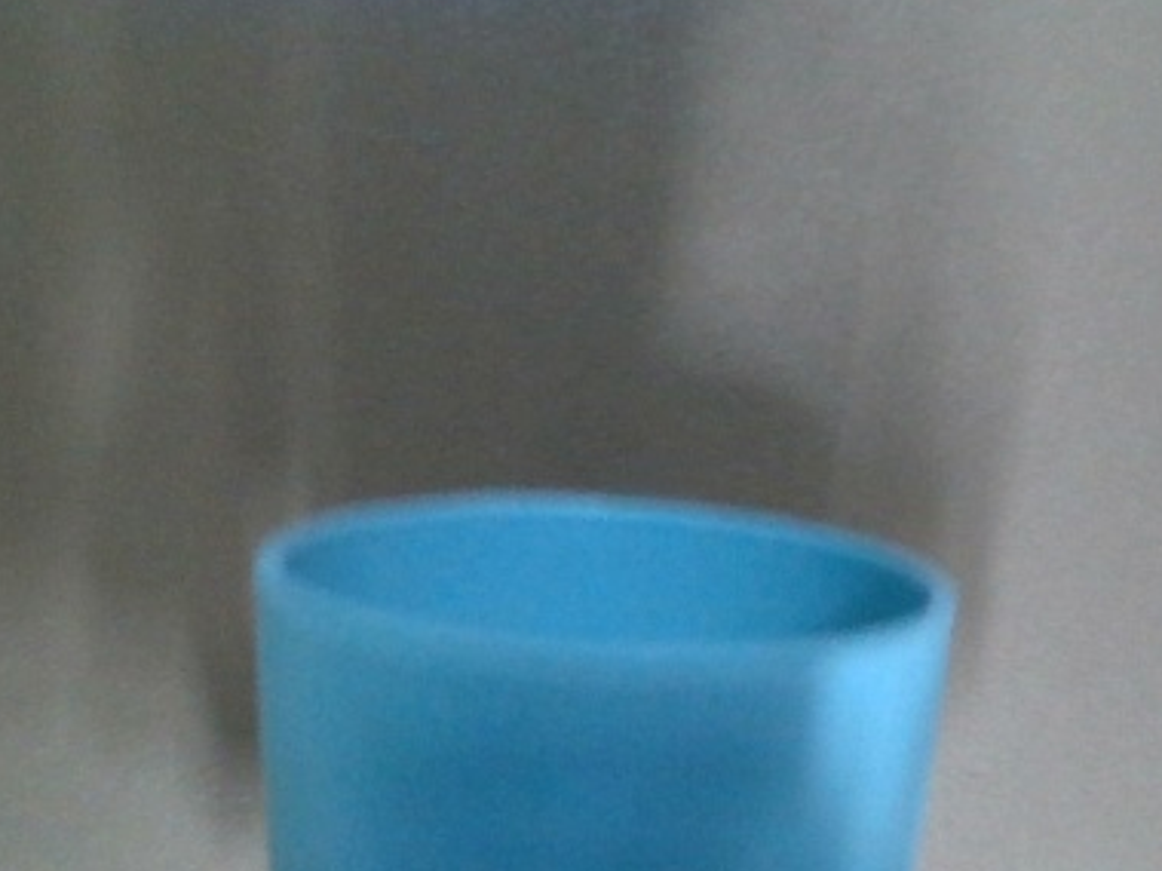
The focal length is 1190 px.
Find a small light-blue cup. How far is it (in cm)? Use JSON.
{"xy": [599, 749], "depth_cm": 11.6}
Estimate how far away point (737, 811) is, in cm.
12.1
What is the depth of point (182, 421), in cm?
16.8
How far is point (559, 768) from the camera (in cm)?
11.6
